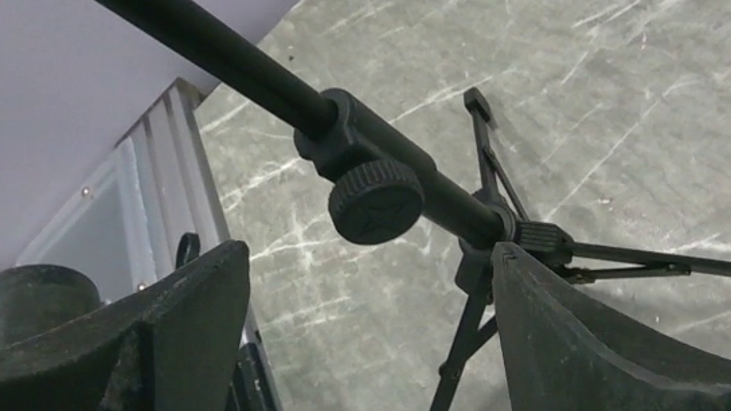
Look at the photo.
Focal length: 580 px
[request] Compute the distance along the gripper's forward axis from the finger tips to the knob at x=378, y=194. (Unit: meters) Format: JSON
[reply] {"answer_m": 0.005}
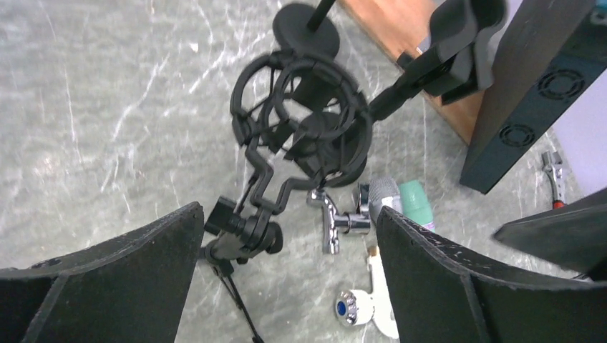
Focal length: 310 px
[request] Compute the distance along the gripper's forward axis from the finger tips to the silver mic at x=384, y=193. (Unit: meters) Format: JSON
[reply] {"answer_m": 0.148}
